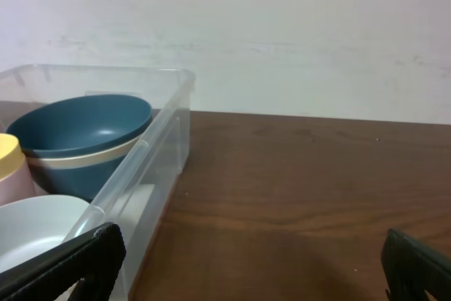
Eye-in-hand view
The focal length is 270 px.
Is the yellow bowl at (3,155) located on the left relative to the gripper in this image?
yep
how far forward must the claw go to be level with the container at (139,207)
Use cm. A rough figure will do.
13 centimetres
how much to nudge the hand left or right for the dark blue bowl at (78,182)
Use cm. A rough figure will do.
left 19 centimetres
Before grasping the container at (139,207), does the gripper need to go left?
yep
Along the approach direction, how far must the gripper still advance to reach the yellow bowl at (3,155)? Use cm. A rough figure will do.
14 centimetres
how far ahead along the gripper direction is the dark blue bowl at (78,182)
Use cm. A rough figure will do.
19 centimetres
